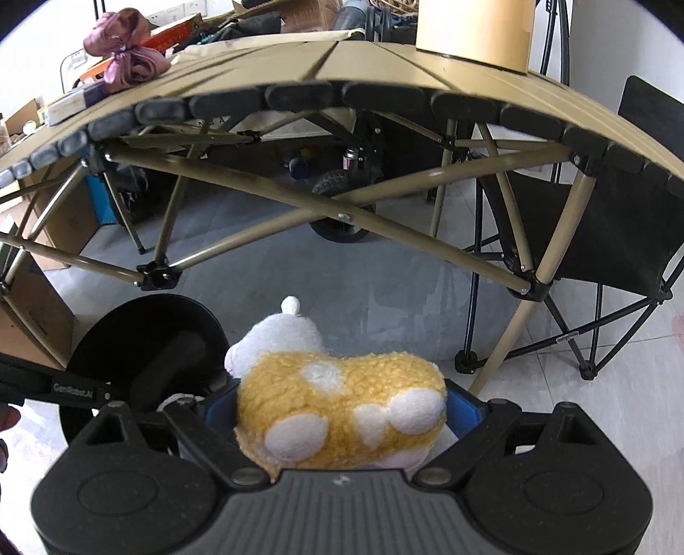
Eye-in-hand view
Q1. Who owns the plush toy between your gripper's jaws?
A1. I can't tell from the photo who owns the plush toy.

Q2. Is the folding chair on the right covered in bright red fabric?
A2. No, the folding chair's fabric is black.

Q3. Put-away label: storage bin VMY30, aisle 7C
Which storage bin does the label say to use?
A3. Bin VMY30

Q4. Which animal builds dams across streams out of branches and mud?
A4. The beaver

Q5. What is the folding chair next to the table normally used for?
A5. It's used for sitting on, and it folds up for carrying or storage.

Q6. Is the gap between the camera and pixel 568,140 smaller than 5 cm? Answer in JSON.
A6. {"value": false}

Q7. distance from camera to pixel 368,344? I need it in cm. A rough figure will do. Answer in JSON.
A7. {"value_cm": 61}

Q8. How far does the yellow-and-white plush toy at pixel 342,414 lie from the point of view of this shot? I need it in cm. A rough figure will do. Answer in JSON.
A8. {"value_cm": 10}

